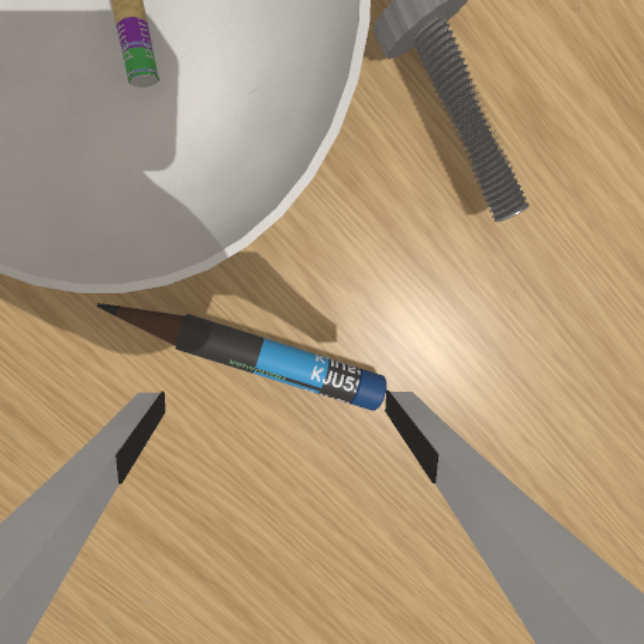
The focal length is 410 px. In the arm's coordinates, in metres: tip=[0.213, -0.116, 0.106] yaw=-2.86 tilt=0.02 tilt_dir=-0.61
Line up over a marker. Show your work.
Marker: at (259, 355)
Spot straight below the gripper: (275, 371)
Error right in the picture ≈ -0.006 m
Error up in the picture ≈ 0.007 m
Picture right, in the arm's axes = (cos(yaw), sin(yaw)) = (cos(-2.86), sin(-2.86)) = (-0.961, -0.278)
Picture up, in the arm's axes = (-sin(yaw), cos(yaw)) = (0.278, -0.961)
Move = error right × picture right + error up × picture up = -0.006 × (-0.961, -0.278) + 0.007 × (0.278, -0.961) = (0.008, -0.005) m
Target = tip + move = (0.213, -0.116) + (0.008, -0.005) = (0.221, -0.121) m
Length of the move = √(0.008² + (-0.005)²) = 0.009 m
Lined up before the move (within 0.02 m)? 0.009 < 0.02, so yes
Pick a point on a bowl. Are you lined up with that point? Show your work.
Bowl: at (81, 143)
Spot straight below the gripper: (275, 371)
Error right in the picture ≈ -0.072 m
Error up in the picture ≈ 0.085 m
Picture right, in the arm's axes = (cos(yaw), sin(yaw)) = (cos(-2.86), sin(-2.86)) = (-0.961, -0.278)
Picture up, in the arm's axes = (-sin(yaw), cos(yaw)) = (0.278, -0.961)
Move = error right × picture right + error up × picture up = -0.072 × (-0.961, -0.278) + 0.085 × (0.278, -0.961) = (0.093, -0.062) m
Target = tip + move = (0.213, -0.116) + (0.093, -0.062) = (0.306, -0.178) m
Length of the move = √(0.093² + (-0.062)²) = 0.112 m
Lined up (within 0.02 m)? 0.112 ≥ 0.02, so no
